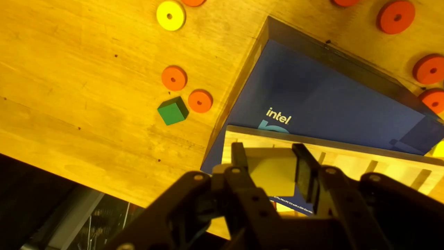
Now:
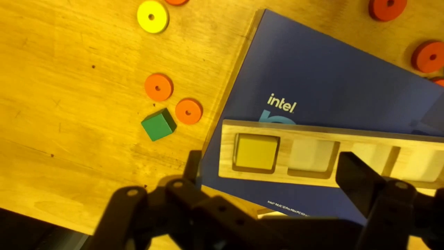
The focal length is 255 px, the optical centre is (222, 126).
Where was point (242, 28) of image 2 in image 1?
[253, 30]
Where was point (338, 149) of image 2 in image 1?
[323, 158]
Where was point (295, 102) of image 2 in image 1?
[290, 116]
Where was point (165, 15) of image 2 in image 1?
[183, 15]
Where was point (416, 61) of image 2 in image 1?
[416, 73]
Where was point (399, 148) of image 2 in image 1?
[376, 162]
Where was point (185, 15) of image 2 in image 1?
[201, 15]
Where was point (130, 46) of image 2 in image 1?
[150, 39]
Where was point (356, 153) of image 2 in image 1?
[338, 164]
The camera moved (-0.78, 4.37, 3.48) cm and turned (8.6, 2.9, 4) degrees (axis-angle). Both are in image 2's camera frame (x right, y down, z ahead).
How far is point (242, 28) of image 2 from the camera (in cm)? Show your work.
In image 1: (253, 30)
Lens distortion: small
Without the rotation = (253, 30) rotated by (-8.6, -2.9, -4) degrees = (234, 71)
Parallax in y = 71 - 28 = 43 px
Pixels from centre = 71 - 126 = -55 px
Depth = (focal length * move down - pixels from centre * move ahead) / parallax = (255 * 4.37 - (-55) * 3.48) / 43 = (1114.35 - (-191.4)) / 43 = 1305.75 / 43 = 30.4 cm
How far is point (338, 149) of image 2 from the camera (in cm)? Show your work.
In image 1: (323, 158)
Lens distortion: small
Without the rotation = (323, 158) rotated by (-8.6, -2.9, -4) degrees = (314, 190)
Parallax in y = 190 - 149 = 41 px
Pixels from centre = 190 - 126 = 64 px
Depth = (focal length * move down - pixels from centre * move ahead) / parallax = (255 * 4.37 - 64 * 3.48) / 41 = (1114.35 - 222.72) / 41 = 891.63 / 41 = 21.7 cm
